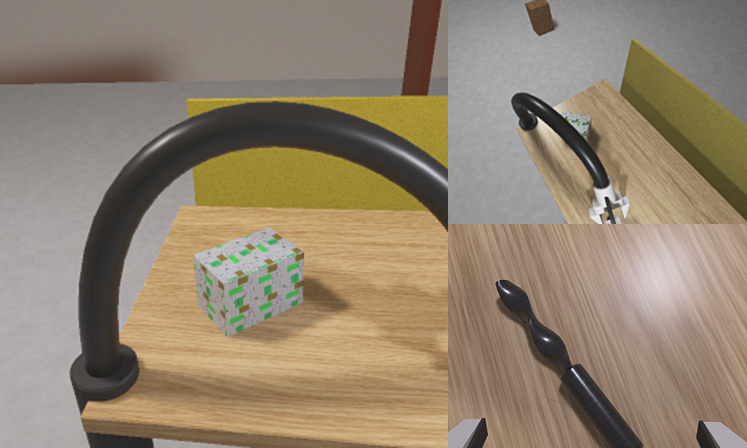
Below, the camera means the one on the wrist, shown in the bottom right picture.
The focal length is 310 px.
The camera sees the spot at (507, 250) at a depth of 166 millimeters.
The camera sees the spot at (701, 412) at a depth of 140 millimeters.
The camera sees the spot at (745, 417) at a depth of 139 millimeters.
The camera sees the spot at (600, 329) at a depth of 152 millimeters.
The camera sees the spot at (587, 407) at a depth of 132 millimeters.
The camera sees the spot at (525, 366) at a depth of 150 millimeters.
